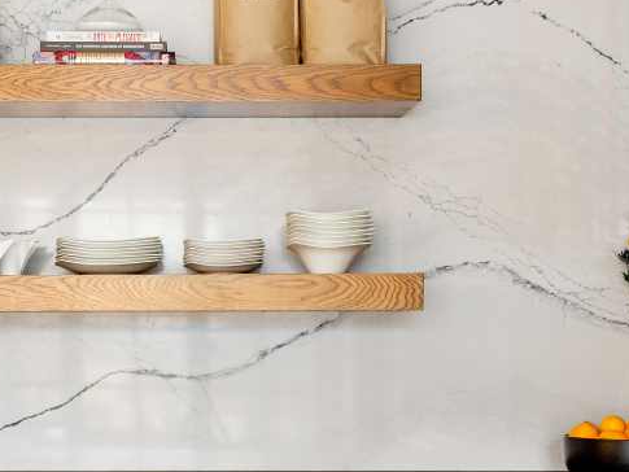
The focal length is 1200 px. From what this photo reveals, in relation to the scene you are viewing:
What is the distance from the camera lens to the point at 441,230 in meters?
2.91

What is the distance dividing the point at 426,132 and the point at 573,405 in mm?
742

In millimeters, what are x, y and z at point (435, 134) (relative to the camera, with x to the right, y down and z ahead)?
(289, -244, 2923)

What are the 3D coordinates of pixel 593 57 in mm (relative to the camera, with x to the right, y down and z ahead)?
(669, -427, 2955)

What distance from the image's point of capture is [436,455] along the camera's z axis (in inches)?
113

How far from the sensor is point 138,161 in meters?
2.88

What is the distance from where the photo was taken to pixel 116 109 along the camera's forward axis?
2777 mm

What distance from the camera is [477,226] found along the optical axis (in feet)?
9.56

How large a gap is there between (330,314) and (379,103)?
0.52m

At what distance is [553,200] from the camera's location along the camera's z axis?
115 inches

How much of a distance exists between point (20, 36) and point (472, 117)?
1107mm

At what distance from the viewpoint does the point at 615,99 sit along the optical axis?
9.68 feet

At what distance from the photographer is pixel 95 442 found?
2823mm

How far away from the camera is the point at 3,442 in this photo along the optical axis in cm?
282

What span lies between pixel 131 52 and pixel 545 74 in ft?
3.27

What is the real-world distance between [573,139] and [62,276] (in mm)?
1260

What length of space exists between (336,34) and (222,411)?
0.92m

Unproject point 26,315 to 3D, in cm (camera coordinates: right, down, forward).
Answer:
(-69, 19, 285)
